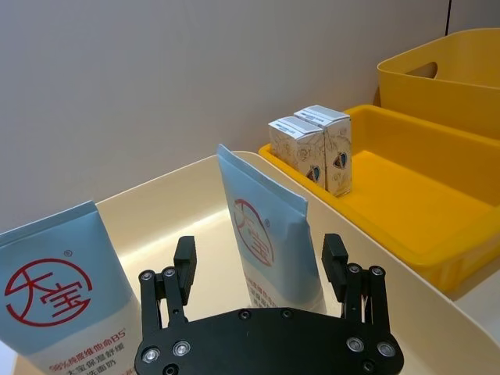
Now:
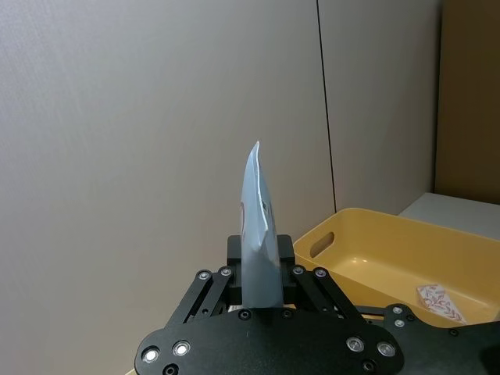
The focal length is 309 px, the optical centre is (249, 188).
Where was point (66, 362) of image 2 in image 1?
[99, 139]
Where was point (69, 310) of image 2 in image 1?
[95, 75]
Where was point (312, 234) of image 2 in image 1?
[408, 57]
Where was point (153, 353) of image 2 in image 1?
on the gripper
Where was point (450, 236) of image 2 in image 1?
out of view
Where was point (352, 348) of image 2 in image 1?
on the gripper
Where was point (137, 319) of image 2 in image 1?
[176, 111]
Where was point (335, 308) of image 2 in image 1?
on the gripper
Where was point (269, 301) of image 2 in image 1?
moved
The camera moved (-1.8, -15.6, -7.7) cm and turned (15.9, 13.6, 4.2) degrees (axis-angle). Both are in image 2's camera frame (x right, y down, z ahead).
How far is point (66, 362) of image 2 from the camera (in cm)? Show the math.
In image 1: (99, 139)
Lens distortion: small
Without the rotation = (99, 139) rotated by (-15.9, -13.6, -4.2) degrees = (-6, 241)
Shift in y = 241 - 362 = -121 px
Pixels from centre = 241 - 188 = 53 px
Depth = (focal length · move down - pixels from centre · move ahead) / shift = (309 · (-15.6) - 53 · (-7.7)) / (-121) = (-4820.4 - (-408.1)) / (-121) = -4412.3 / (-121) = 36.5 cm
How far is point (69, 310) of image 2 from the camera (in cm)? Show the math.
In image 1: (95, 75)
Lens distortion: small
Without the rotation = (95, 75) rotated by (-15.9, -13.6, -4.2) degrees = (-3, 170)
Shift in y = 170 - 310 = -140 px
Pixels from centre = 170 - 188 = -18 px
Depth = (focal length · move down - pixels from centre · move ahead) / shift = (309 · (-15.6) - (-18) · (-7.7)) / (-140) = (-4820.4 - 138.6) / (-140) = -4959 / (-140) = 35.4 cm
